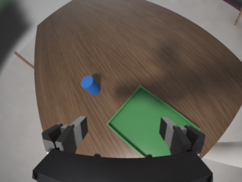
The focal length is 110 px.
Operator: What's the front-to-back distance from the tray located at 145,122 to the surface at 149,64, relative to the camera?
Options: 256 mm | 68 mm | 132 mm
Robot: 68 mm
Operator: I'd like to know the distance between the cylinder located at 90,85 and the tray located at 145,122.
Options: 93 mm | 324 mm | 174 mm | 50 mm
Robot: 174 mm
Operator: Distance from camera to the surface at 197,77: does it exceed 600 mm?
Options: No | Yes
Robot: No
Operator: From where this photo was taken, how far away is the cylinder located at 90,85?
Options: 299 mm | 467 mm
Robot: 299 mm
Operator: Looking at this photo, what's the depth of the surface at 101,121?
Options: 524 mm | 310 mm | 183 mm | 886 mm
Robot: 310 mm
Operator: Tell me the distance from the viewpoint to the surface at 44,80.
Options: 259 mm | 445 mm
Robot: 445 mm
